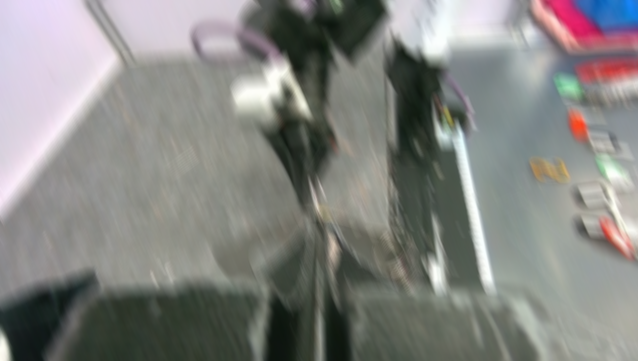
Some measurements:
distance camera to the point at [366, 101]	67 cm
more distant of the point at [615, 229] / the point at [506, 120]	the point at [506, 120]
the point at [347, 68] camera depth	75 cm
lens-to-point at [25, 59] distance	66 cm
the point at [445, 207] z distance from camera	50 cm
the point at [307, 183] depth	40 cm
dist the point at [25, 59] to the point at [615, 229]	108 cm
